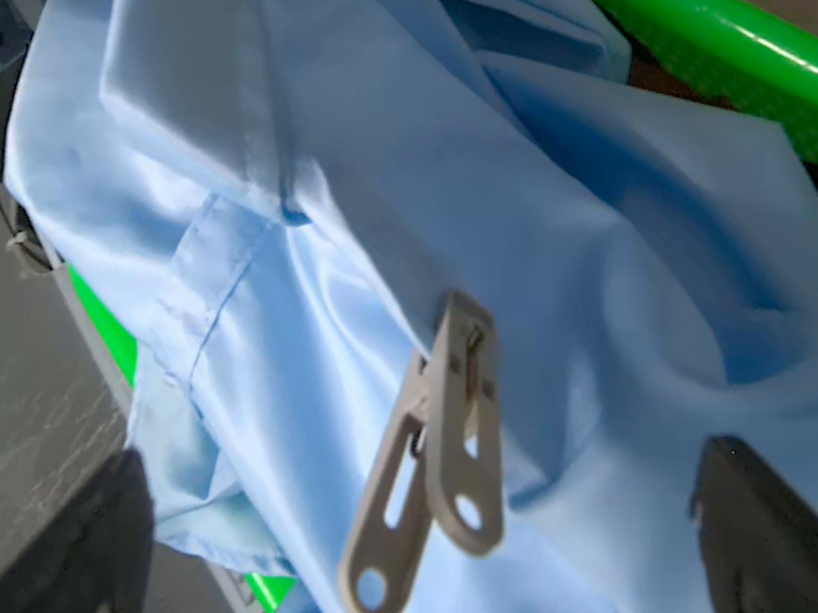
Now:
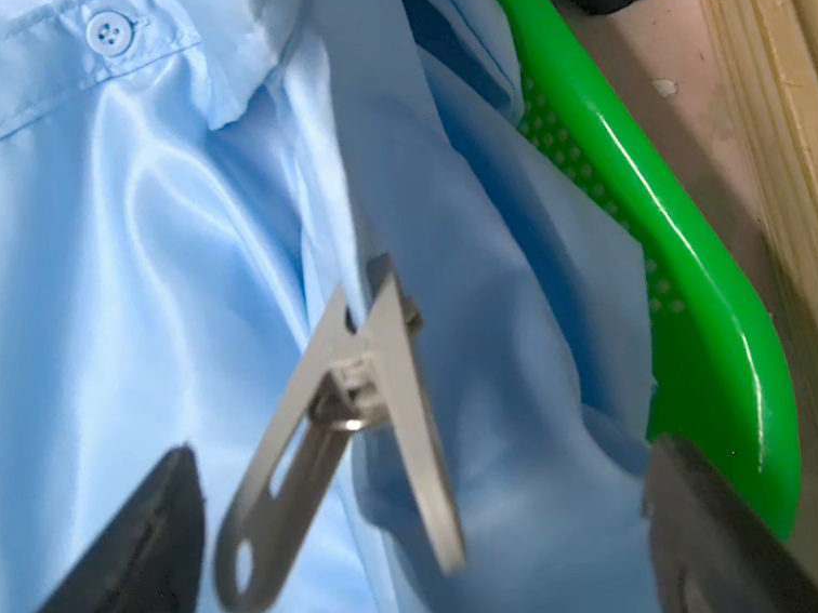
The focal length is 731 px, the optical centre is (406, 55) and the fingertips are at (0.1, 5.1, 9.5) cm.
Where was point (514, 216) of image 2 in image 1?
[628, 167]
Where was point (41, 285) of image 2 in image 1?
[297, 390]
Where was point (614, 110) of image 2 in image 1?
out of view
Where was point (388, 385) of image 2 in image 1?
[432, 412]
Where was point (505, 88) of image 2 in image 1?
[595, 41]
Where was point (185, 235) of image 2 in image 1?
[372, 309]
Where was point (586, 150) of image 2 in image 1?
[710, 51]
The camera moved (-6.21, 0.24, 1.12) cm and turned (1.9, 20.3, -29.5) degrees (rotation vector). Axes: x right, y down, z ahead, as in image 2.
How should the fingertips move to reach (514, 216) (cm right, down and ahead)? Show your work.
In image 1: (628, 167)
Lens distortion: small
With the camera's turn undone = (628, 167) rotated by (-1.9, -20.3, 29.5) degrees = (286, 216)
Parallax in x = 286 - 514 = -228 px
Pixels from centre = 286 - 406 = -120 px
Depth = (focal length * move right - pixels from centre * move ahead) / parallax = (731 * (-6.21) - (-120) * 1.12) / (-228) = (-4539.51 - (-134.4)) / (-228) = -4405.11 / (-228) = 19.3 cm
Right of the camera ≈ 2.8 cm
Down from the camera ≈ 4.0 cm
Offset = (right, down, depth) - fingertips = (2.8, 4.0, 19.3) - (0.1, 5.1, 9.5) = (2.7, -1.1, 9.8) cm
Would closing now pinch that exact spot? no
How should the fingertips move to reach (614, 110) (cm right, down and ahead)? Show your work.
In image 1: out of view, so can't triangulate
Depth by eye ≈ 24.9 cm
Right of the camera = (x - centre x) * depth / focal length = (614 - 406) * 24.9 / 731 = 7.1 cm
Down from the camera = (y - centre y) * depth / focal length = (110 - 55) * 24.9 / 731 = 1.9 cm
Offset = (right, down, depth) - fingertips = (7.1, 1.9, 24.9) - (0.1, 5.1, 9.5) = (7.0, -3.2, 15.4) cm
Would closing now pinch that exact spot? no
